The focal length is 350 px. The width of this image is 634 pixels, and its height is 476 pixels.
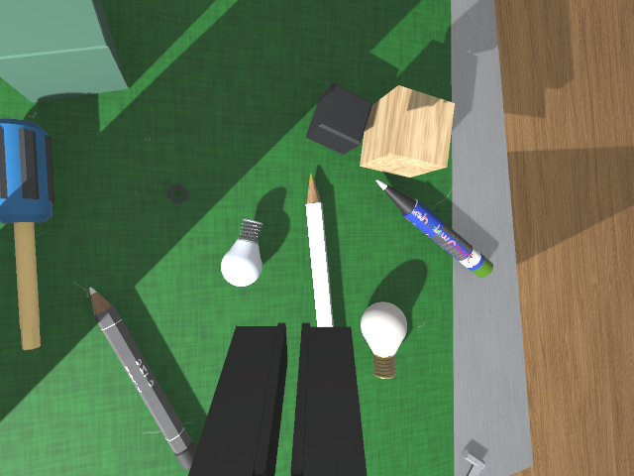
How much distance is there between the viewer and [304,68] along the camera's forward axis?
0.217 m

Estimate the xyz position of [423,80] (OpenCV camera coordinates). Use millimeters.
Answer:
(74, -110, 244)

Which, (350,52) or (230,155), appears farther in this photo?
(350,52)

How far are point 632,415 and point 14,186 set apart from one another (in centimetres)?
243.9

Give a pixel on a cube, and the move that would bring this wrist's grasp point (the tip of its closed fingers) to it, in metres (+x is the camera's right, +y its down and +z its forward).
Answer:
(407, 133), offset (0.057, -0.086, 0.103)

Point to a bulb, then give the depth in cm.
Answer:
(244, 257), 18.5 cm

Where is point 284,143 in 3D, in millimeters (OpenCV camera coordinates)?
(-20, -58, 213)

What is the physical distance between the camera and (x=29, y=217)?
15.6 cm

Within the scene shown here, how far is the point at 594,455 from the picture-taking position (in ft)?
5.305

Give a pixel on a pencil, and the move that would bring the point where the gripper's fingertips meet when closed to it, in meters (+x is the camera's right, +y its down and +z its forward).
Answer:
[319,257], offset (0.007, -0.016, 0.117)

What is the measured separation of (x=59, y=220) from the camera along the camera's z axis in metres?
0.176

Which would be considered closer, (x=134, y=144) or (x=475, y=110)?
(x=134, y=144)

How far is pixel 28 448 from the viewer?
17.2cm

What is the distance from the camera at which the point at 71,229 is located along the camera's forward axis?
17.8 centimetres

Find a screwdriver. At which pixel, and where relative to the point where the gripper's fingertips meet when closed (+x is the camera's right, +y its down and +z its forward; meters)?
(26, 208), offset (-0.122, -0.040, 0.061)

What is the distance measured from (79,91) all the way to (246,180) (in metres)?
0.091

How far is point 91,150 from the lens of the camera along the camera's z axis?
180mm

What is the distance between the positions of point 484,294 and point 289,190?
6.56 inches

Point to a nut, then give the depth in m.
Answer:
[177,187], 0.189 m

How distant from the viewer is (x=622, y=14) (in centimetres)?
166.5

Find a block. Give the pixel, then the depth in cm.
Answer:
(339, 119), 19.5 cm

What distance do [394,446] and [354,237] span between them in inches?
5.73

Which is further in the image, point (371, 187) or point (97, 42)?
point (371, 187)
